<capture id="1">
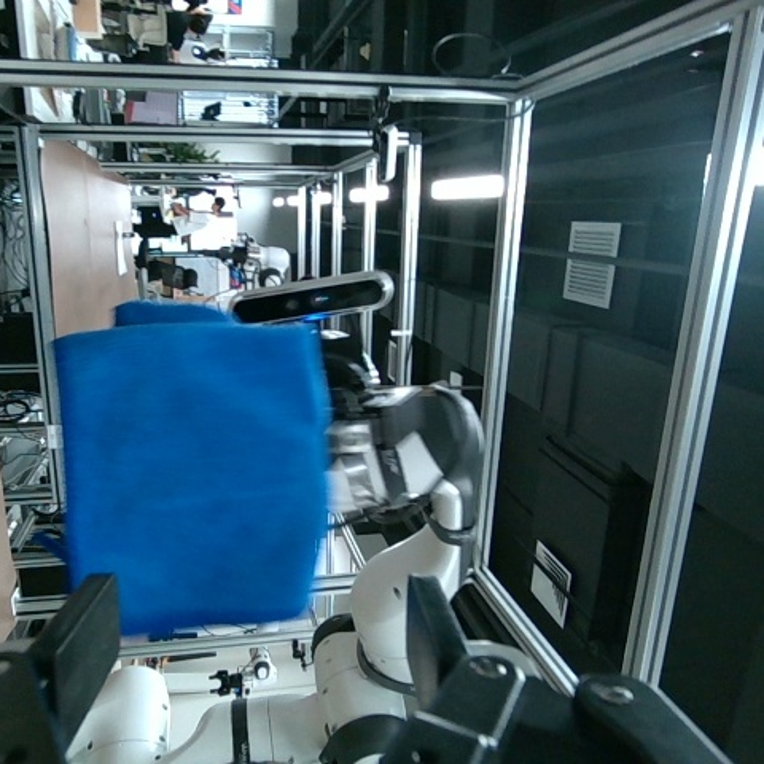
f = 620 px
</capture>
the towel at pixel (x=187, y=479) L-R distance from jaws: Left: 2.8 centimetres
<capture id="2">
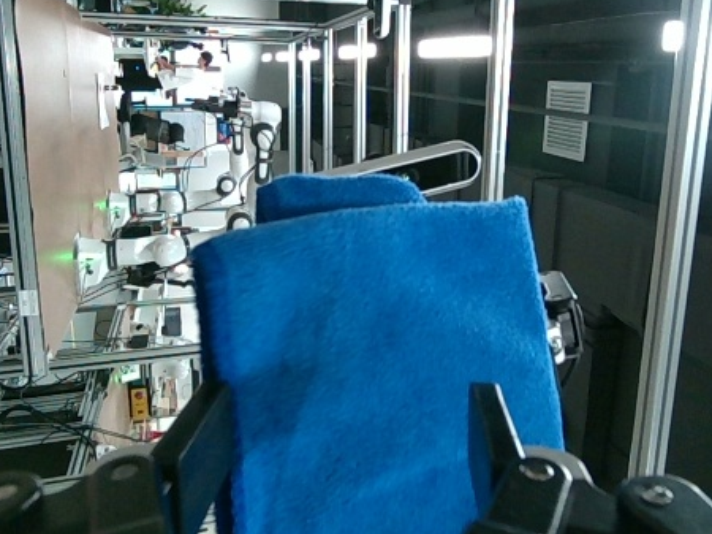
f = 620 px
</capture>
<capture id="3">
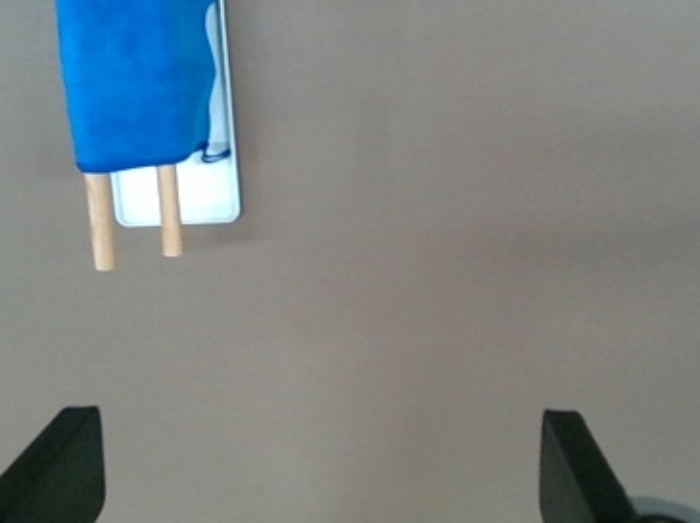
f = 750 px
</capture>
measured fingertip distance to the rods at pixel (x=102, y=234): 39.2 centimetres
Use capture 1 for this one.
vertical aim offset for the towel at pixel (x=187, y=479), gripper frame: Up: 2.8 centimetres
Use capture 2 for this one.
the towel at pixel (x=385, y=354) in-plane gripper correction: Right: 1.0 centimetres, then up: 2.3 centimetres
